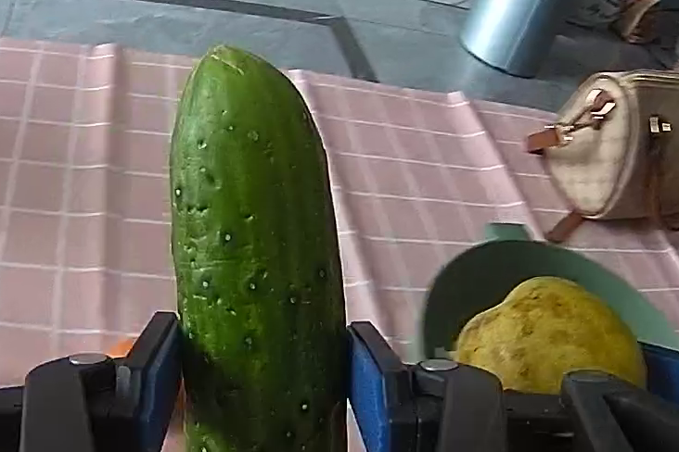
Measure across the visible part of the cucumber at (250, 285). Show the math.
Physical span ≈ 3.2 cm
Endpoints: (178, 290), (341, 280)
Apparent span = sqrt((341 - 178)^2 + (290 - 280)^2) = 163 px
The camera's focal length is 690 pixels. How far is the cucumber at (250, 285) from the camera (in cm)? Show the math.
Distance = focal length * physical span / apparent span = 690 * 3.2 / 163 = 13.5 cm
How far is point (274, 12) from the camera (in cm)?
158.9
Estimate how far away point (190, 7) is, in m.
1.51
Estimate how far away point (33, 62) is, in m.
0.54
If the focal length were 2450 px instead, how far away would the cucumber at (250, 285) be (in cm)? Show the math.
Distance = focal length * physical span / apparent span = 2450 * 3.2 / 163 = 48.1 cm
